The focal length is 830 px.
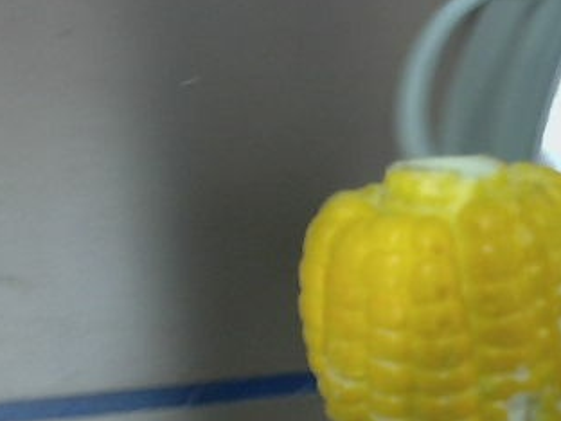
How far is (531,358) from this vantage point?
12.6cm

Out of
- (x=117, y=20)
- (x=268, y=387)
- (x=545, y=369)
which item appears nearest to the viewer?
(x=545, y=369)

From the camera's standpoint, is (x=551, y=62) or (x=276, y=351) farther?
(x=276, y=351)

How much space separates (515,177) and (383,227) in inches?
0.94

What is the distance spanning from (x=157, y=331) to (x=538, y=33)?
0.688 ft

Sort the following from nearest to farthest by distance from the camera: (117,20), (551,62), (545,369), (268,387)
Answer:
(545,369)
(551,62)
(117,20)
(268,387)

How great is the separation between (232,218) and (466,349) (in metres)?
0.238

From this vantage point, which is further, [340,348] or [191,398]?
[191,398]

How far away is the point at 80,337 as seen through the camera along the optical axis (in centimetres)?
36.5

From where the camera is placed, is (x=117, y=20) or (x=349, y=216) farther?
(x=117, y=20)

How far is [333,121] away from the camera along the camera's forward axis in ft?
1.153

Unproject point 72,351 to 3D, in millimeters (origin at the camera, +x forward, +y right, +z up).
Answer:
(366, -86, -59)

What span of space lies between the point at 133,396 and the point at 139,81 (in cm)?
13.3

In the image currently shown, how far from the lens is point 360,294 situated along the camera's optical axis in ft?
0.437

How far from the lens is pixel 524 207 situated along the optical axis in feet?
0.426

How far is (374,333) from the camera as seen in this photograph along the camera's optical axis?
0.428 ft

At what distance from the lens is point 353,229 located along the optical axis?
0.458 ft

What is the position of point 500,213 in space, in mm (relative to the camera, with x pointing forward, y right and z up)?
(128, 35, 0)

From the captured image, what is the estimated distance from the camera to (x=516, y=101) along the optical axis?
0.769ft

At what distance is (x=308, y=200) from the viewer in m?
0.357

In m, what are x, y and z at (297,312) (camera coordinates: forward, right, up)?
(0.356, 0.007, -0.043)

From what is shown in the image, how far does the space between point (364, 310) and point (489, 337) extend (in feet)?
0.067

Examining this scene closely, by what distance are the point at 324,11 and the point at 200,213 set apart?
99 mm
